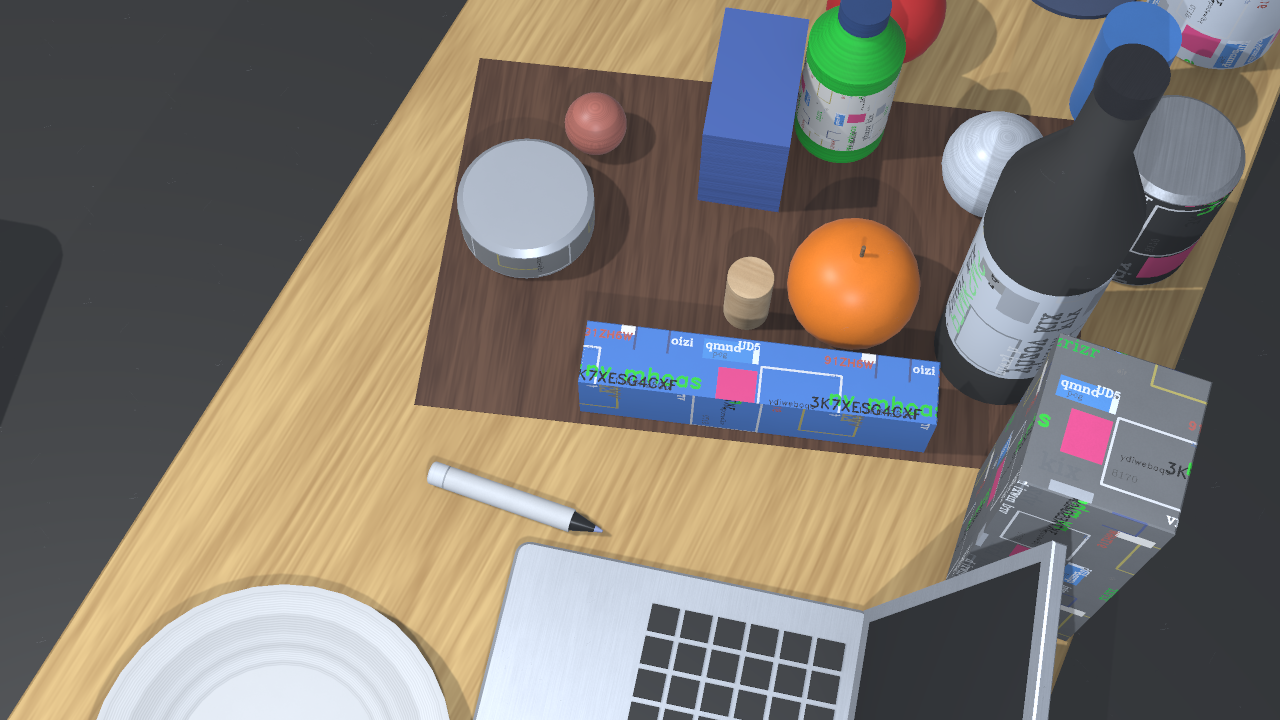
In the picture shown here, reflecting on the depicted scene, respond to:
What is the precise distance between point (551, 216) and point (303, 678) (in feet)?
1.020

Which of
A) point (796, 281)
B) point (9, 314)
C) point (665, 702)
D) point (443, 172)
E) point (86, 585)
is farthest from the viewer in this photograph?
point (9, 314)

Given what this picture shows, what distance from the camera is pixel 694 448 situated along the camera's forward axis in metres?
0.967

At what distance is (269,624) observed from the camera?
0.909m

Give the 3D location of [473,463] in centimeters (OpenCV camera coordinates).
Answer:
(-9.9, 6.2, 96.2)

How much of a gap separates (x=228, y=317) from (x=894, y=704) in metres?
1.379

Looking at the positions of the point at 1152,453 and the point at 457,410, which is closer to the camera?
the point at 1152,453

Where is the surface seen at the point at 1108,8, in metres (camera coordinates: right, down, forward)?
(0.318, -0.238, 1.094)

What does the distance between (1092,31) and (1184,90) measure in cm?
7.3

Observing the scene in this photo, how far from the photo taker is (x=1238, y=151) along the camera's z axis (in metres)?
0.926

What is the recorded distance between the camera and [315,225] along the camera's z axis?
2.090 m

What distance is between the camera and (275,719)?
0.896m

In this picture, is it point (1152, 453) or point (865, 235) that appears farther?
point (865, 235)

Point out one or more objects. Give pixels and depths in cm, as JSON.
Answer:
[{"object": "box", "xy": [1087, 471], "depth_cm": 74.9}, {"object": "cylinder", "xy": [748, 293], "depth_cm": 95.9}]

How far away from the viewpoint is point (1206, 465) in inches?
77.42

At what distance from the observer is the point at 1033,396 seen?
80.2 centimetres

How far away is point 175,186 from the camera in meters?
2.112

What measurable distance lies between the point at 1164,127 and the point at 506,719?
19.86 inches
